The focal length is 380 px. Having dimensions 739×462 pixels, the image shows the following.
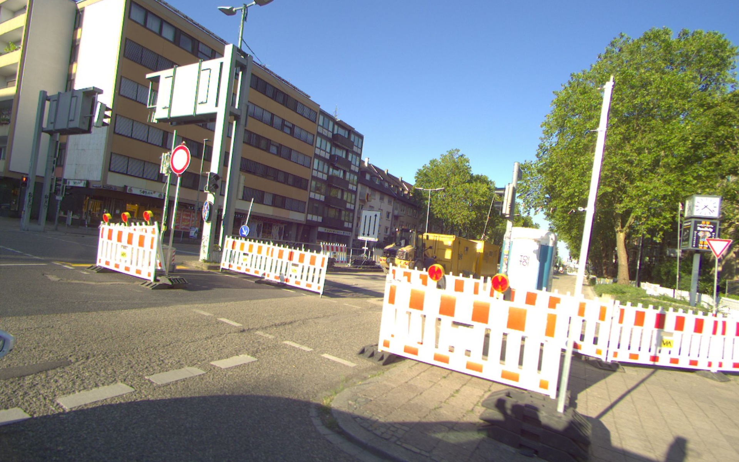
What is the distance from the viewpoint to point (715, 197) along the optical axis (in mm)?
16972

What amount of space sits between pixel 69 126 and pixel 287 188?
1074 inches

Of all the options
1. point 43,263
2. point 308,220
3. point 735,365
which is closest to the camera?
point 735,365

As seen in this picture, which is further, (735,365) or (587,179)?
(587,179)

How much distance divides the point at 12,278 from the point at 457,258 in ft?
69.4

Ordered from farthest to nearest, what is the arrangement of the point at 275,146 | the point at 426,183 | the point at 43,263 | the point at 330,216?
the point at 426,183
the point at 330,216
the point at 275,146
the point at 43,263

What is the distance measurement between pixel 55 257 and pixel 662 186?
32574 mm

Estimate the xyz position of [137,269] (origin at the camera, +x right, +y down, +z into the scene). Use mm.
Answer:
(-5076, 595, 8250)

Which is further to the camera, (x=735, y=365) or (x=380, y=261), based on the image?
(x=380, y=261)

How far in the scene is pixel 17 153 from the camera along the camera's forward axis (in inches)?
1169

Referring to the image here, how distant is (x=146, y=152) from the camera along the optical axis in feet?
101

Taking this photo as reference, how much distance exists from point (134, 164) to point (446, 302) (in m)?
32.9

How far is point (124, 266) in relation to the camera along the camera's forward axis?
27.8 ft

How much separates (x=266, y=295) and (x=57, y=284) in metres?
3.78

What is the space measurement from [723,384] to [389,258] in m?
13.7

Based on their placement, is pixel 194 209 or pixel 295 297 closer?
pixel 295 297

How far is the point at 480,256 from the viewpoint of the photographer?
99.5ft

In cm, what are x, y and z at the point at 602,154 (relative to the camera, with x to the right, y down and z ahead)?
(192, -69, 314)

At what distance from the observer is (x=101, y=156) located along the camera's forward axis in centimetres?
2849

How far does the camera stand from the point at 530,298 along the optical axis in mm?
7114

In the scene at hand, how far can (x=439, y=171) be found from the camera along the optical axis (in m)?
72.2

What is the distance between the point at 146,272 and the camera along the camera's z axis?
802cm

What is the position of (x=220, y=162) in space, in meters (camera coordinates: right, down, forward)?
(-4.89, -2.46, 12.33)
